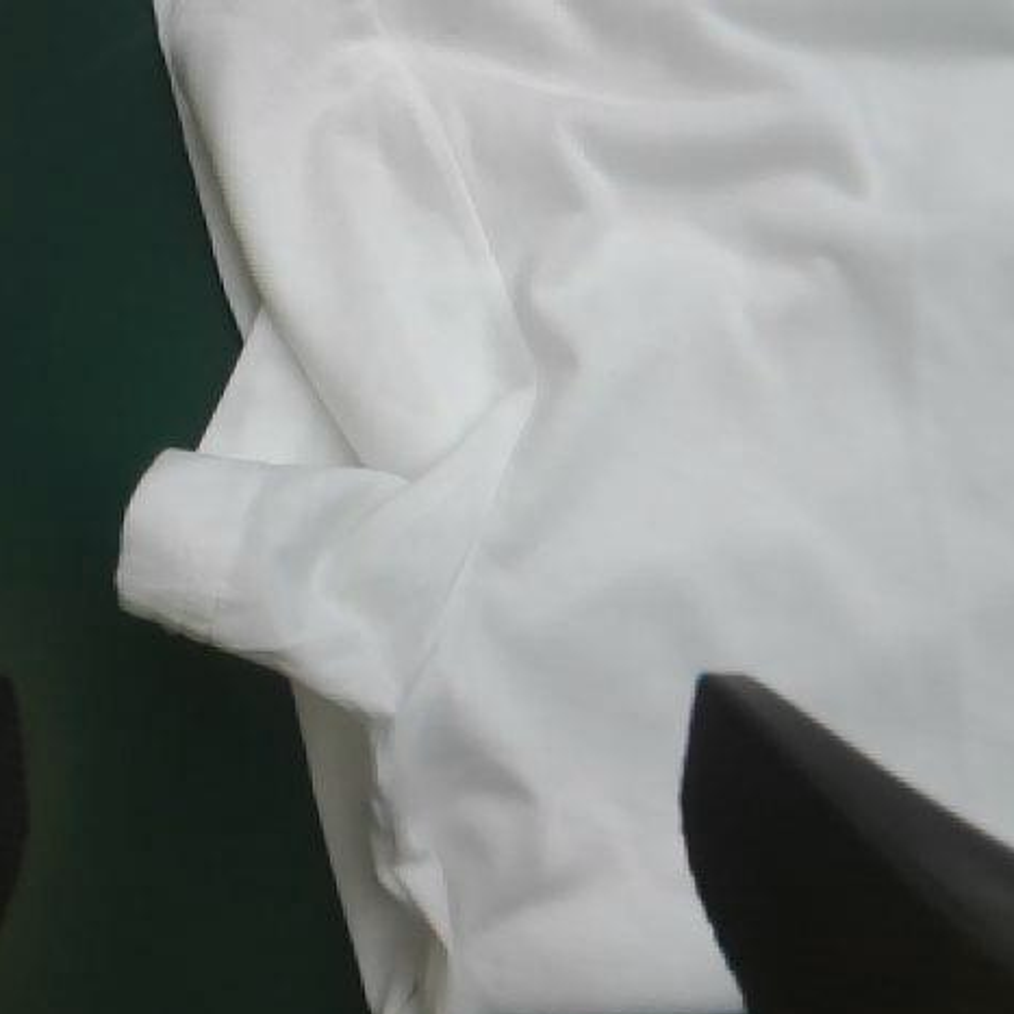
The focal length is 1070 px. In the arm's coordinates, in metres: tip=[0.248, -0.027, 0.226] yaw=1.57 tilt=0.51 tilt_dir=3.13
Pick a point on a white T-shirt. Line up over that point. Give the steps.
White T-shirt: pixel (643, 381)
Where the gripper would land: (358, 691)
Offset right in the picture ≈ 0.077 m
Offset up in the picture ≈ 0.076 m
Picture right, in the arm's axes = (cos(yaw), sin(yaw)) = (cos(1.57), sin(1.57)) = (0.001, 1.000)
Picture up, in the arm's axes = (-sin(yaw), cos(yaw)) = (-1.000, 0.001)
Move = offset right * picture right + offset up * picture up = 0.077 * (0.001, 1.000) + 0.076 * (-1.000, 0.001) = (-0.076, 0.077) m
New position = tip + move = (0.248, -0.027) + (-0.076, 0.077) = (0.172, 0.050) m
Distance to move = sqrt((-0.076)^2 + 0.077^2) = 0.108 m
Lined up already (within 0.02 m)? 0.108 >= 0.02, so no
